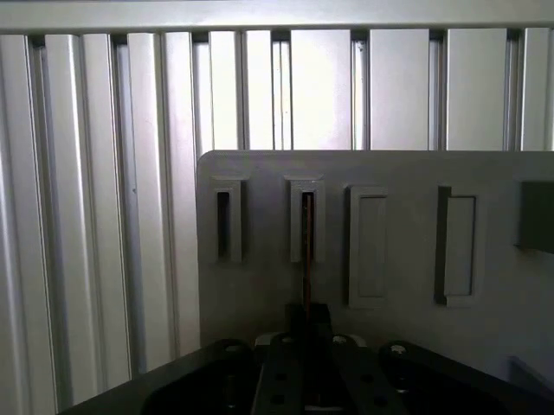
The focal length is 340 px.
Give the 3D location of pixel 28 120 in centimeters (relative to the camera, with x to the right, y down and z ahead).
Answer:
(-12.4, -4.5, 16.8)

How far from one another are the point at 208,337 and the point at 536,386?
159mm

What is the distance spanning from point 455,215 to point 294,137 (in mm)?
86

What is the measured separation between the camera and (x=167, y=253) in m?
0.174

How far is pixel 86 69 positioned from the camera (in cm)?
16.7

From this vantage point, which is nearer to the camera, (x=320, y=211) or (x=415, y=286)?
(x=320, y=211)

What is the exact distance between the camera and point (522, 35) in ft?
0.560

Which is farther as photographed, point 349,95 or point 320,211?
point 349,95

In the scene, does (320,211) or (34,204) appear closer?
(320,211)

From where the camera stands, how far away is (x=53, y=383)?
0.179 m

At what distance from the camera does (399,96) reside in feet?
0.559

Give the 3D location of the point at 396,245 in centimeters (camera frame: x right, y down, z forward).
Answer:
(5.9, 1.7, 16.8)

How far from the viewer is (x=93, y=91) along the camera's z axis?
16.8 centimetres

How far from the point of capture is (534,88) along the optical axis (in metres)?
0.172

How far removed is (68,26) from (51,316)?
146 mm

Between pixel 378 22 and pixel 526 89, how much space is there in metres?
0.083

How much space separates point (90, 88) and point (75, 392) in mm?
158

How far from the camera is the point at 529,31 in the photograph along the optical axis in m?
0.170

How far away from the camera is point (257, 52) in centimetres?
16.7

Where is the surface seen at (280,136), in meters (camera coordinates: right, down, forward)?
(0.002, -0.038, 0.171)

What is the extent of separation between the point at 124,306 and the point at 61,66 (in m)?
0.124
